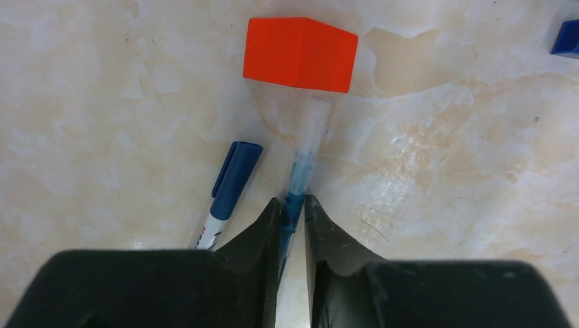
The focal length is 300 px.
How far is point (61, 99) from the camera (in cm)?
13.9
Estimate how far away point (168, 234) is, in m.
0.160
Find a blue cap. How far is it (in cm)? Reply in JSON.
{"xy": [244, 153], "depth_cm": 13.5}
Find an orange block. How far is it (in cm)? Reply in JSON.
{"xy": [300, 51], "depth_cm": 10.8}
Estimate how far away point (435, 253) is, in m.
0.159
